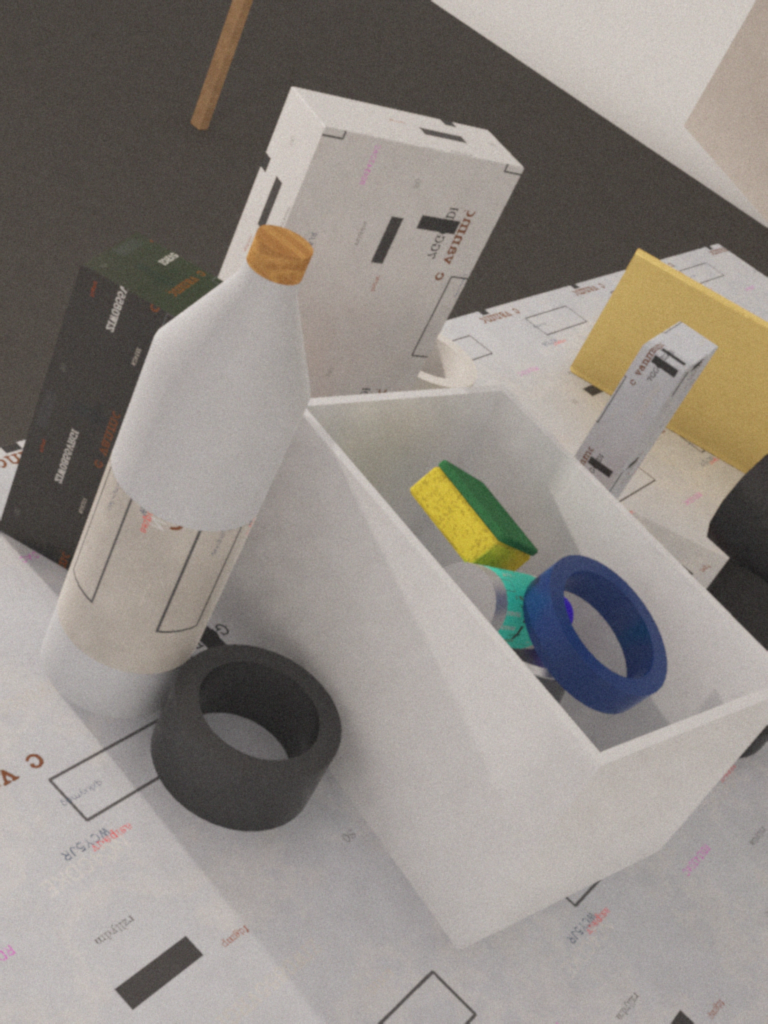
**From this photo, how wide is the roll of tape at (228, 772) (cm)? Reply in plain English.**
About 10 centimetres across.

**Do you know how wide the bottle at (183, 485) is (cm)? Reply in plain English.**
9 centimetres or so.

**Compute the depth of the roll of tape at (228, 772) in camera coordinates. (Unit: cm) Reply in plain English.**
I'd say 73 centimetres.

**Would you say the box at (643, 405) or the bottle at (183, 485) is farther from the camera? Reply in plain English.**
The farther one is the box.

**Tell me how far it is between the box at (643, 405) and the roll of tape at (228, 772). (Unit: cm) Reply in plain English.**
I'd say 52 centimetres.

